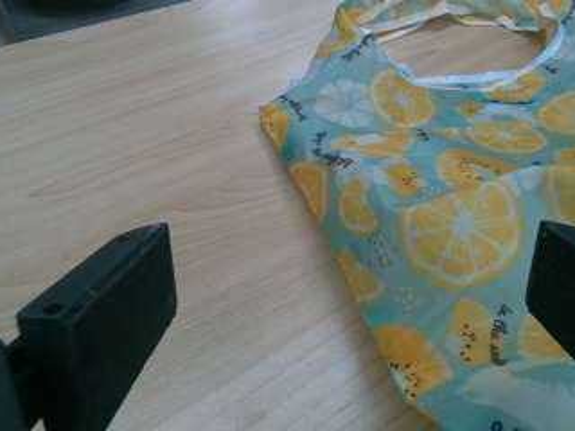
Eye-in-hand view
Given the point at (468, 342) and the point at (288, 255), return the one closer to the camera.
It's the point at (468, 342).
I want to know how far the point at (155, 367) is from the camera. Roughly is fine.
Close to 18 centimetres.
Nearer to camera: the point at (295, 290), or the point at (550, 33)?
The point at (295, 290) is in front.
